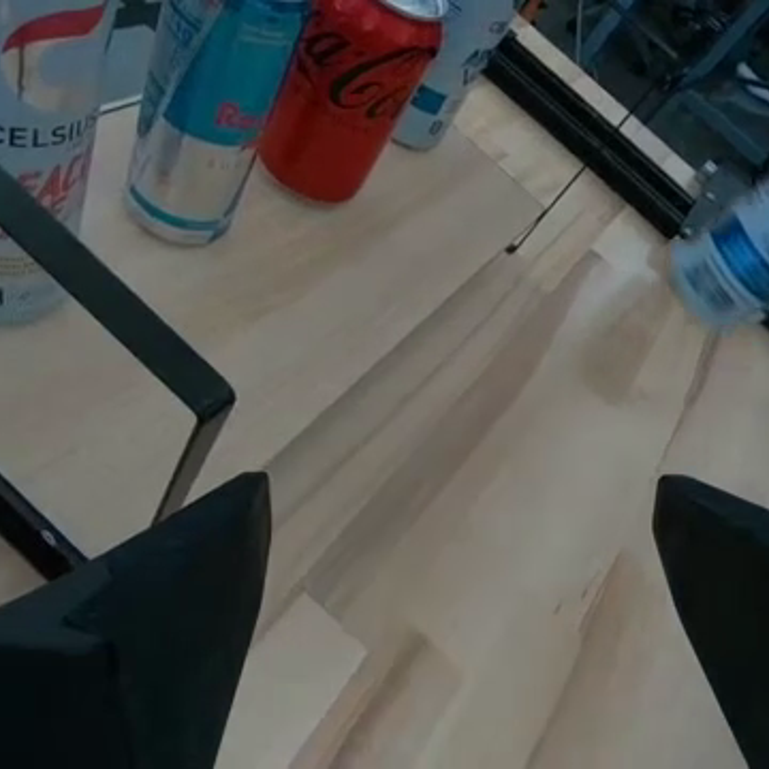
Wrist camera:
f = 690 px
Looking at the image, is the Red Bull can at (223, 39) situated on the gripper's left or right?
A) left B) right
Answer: A) left
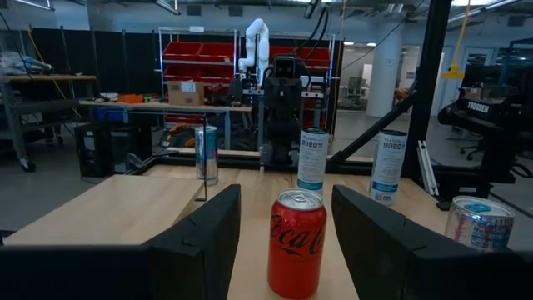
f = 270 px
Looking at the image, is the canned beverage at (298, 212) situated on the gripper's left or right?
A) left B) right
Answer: B) right
